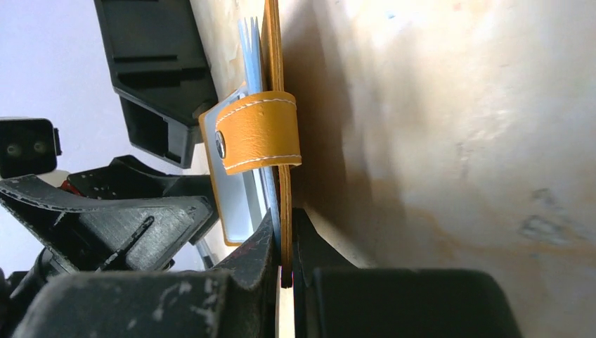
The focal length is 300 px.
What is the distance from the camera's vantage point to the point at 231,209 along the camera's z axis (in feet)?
0.522

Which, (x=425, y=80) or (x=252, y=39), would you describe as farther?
(x=252, y=39)

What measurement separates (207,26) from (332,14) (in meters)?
0.182

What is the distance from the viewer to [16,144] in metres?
0.209

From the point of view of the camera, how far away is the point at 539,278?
65 mm

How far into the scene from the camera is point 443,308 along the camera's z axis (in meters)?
0.031

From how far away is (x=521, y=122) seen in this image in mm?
62

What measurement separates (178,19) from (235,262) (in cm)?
27.0

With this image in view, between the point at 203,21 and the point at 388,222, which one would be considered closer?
the point at 388,222

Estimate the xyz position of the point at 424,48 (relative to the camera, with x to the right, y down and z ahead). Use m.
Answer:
(0.033, -0.032, 0.079)

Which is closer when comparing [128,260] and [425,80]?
[425,80]

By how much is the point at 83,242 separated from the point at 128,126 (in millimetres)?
178

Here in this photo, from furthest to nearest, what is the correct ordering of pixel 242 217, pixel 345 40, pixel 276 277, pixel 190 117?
pixel 190 117, pixel 242 217, pixel 345 40, pixel 276 277

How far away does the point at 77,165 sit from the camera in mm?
599

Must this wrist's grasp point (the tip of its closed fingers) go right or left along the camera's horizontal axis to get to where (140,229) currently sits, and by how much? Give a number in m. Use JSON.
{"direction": "left", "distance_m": 0.089}

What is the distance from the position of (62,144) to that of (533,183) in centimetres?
72.2

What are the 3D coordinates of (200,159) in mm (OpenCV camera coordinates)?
(-130, -15, 405)

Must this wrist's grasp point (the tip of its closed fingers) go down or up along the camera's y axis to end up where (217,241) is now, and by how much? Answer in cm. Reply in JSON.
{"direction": "down", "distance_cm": 8.4}

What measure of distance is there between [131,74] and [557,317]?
272 millimetres

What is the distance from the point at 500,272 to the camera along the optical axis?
7.3cm

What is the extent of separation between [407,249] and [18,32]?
701 mm

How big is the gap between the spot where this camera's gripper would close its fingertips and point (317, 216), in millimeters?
14

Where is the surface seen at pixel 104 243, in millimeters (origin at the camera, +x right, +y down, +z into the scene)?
(-117, 44, 182)

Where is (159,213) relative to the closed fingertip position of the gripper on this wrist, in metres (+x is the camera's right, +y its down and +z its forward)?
(-0.077, 0.004, 0.026)

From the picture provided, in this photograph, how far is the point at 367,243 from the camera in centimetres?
11.8

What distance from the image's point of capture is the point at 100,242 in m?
0.182

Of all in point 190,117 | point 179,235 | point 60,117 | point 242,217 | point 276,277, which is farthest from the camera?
point 60,117
